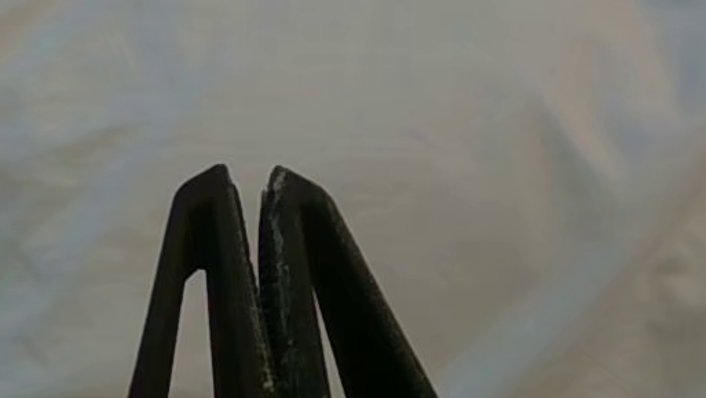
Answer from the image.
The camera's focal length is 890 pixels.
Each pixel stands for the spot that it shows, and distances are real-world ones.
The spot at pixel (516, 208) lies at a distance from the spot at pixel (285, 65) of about 11 cm.
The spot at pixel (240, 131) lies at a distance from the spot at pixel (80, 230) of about 7 cm.
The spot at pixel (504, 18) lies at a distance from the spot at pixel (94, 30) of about 17 cm.
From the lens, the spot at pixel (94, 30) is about 38 cm away.
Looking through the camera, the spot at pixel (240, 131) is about 35 cm away.
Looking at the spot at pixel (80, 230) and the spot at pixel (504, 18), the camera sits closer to the spot at pixel (80, 230).
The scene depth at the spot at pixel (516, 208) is 36 cm.
